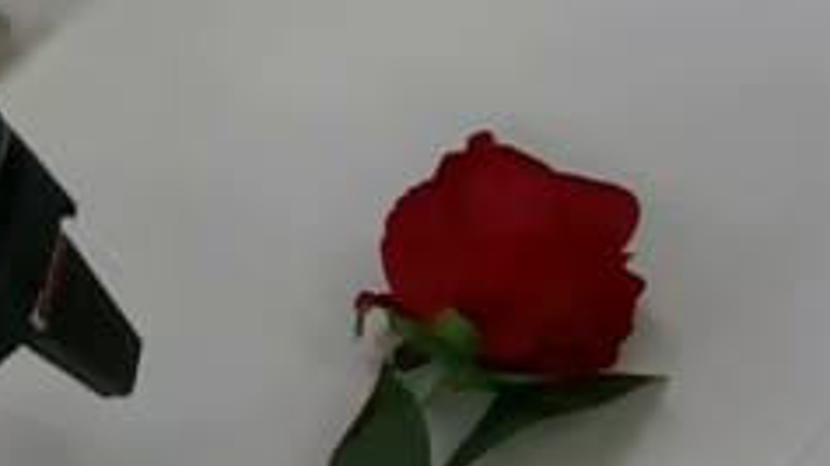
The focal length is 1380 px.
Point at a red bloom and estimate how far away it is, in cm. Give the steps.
Pixel: (541, 271)
Endpoints: (393, 208), (635, 309)
Apparent size = sqrt((635 - 393)^2 + (309 - 208)^2) = 262 px
Physical size: about 7.9 cm
Distance from the camera = focal length * physical size / apparent size = 1380 * 7.9 / 262 = 41.6 cm
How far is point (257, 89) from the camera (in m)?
0.57
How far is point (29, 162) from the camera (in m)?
0.35
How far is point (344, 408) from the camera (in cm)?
46.1
